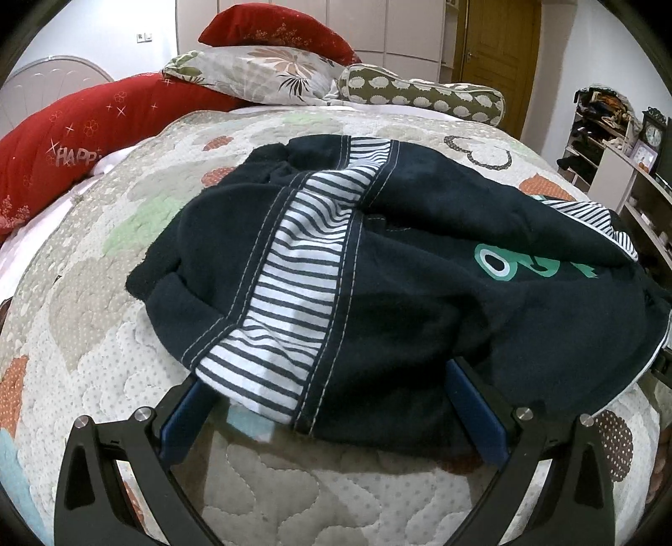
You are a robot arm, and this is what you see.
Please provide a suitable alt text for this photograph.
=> A two-jawed gripper is positioned over a dark garment with striped panels lying on a patterned bed cover.
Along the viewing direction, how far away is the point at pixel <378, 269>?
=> 120 mm
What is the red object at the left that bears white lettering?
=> It is a pillow.
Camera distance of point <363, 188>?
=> 141 mm
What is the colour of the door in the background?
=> Brown
